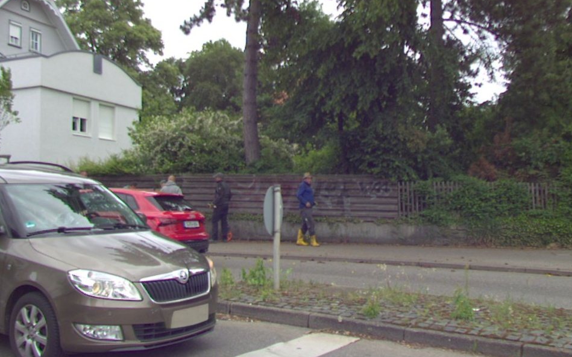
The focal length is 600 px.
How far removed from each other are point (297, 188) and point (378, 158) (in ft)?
7.46

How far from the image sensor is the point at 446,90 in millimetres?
14956

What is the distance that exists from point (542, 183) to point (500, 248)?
2010 mm

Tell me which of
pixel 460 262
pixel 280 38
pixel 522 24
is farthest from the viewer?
pixel 280 38

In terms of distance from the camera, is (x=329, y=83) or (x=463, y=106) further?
(x=463, y=106)

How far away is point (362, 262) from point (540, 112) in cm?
691

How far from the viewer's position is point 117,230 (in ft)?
17.4

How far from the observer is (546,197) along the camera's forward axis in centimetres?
1508

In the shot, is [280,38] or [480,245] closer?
[480,245]

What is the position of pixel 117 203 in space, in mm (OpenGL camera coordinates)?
(-1677, -235, -5995)

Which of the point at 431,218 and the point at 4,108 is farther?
the point at 4,108

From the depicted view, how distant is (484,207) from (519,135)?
2.60 metres

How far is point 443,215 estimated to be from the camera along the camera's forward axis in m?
15.1

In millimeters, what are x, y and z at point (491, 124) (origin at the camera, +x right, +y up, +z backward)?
(5763, 1483, -16859)

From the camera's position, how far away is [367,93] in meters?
14.5

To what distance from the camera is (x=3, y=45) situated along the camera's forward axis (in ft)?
124

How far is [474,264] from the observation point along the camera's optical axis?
11.7 m

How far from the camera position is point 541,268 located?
11243 mm

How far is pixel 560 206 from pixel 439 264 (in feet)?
16.5

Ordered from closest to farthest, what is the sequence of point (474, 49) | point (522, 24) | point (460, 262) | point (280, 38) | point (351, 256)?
point (460, 262), point (351, 256), point (522, 24), point (474, 49), point (280, 38)

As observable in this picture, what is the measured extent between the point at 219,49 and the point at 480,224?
213 ft

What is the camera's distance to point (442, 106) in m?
17.0

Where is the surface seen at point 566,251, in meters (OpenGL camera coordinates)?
(6.66, -1.67, -14.39)
